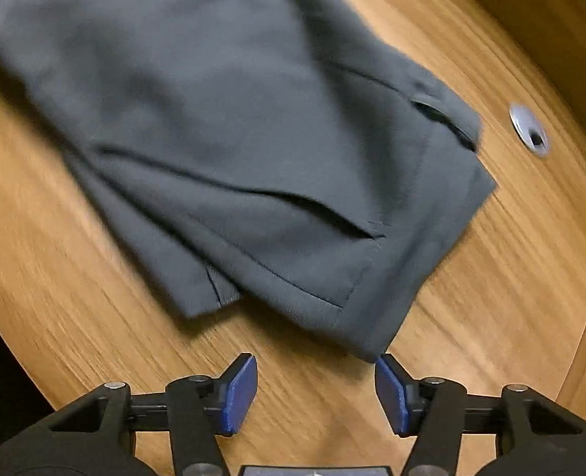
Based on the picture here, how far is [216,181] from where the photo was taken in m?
0.200

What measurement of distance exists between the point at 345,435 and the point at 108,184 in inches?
8.12

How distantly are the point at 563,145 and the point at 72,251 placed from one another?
20.03 inches

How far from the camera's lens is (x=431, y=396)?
93mm

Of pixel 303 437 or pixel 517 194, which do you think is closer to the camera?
pixel 303 437

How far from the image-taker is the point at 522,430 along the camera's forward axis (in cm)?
6.0

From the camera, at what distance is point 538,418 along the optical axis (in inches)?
2.72

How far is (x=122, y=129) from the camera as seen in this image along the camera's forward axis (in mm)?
197

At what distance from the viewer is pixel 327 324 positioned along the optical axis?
0.195m

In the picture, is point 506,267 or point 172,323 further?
point 506,267

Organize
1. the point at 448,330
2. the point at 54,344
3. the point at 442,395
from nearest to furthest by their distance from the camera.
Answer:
the point at 442,395
the point at 54,344
the point at 448,330

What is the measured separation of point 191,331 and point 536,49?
543mm

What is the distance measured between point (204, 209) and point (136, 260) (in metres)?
0.056

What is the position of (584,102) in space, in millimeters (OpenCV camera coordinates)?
(396, -201, 390)

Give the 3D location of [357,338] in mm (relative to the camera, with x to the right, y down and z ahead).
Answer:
(35, 54, 198)

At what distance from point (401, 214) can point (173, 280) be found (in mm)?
135

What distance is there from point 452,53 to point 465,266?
24.4cm

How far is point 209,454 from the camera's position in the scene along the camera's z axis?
0.061m

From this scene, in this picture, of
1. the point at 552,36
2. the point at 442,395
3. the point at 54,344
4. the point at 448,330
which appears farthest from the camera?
the point at 552,36

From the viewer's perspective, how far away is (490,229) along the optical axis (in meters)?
0.297

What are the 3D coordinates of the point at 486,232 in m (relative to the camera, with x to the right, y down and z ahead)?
(0.164, -0.007, 0.295)

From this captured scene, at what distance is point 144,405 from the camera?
0.088 metres
